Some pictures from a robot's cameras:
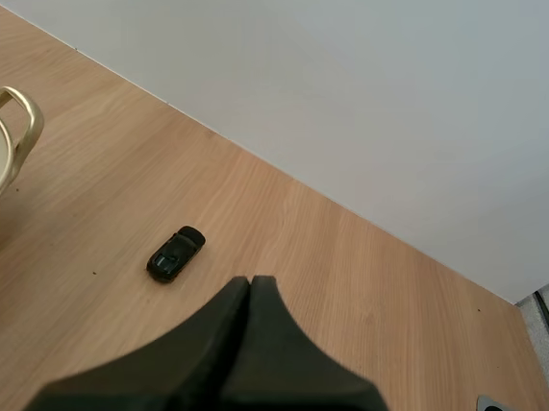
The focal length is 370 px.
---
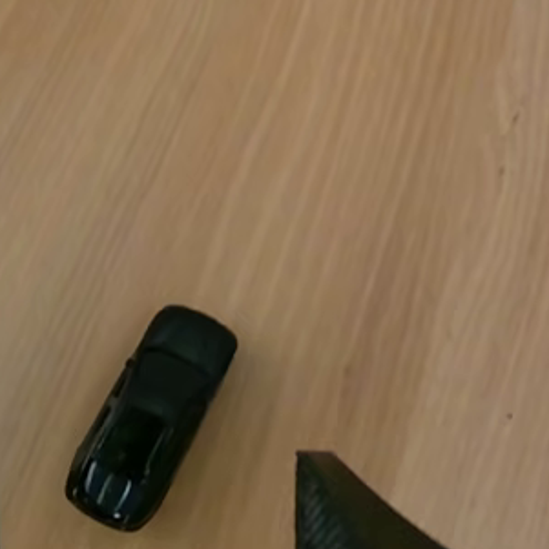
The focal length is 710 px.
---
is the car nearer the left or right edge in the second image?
left
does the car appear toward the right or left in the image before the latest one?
left
